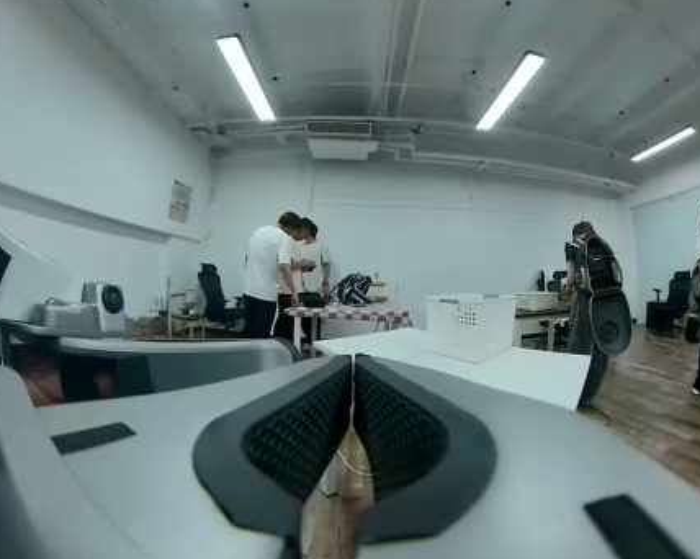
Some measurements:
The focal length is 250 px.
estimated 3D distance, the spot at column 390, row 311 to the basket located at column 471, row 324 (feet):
4.4
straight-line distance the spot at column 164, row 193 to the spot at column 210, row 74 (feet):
5.3
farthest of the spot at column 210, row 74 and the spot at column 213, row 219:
spot at column 213, row 219
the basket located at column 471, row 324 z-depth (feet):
2.5
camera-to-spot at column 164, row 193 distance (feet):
8.6
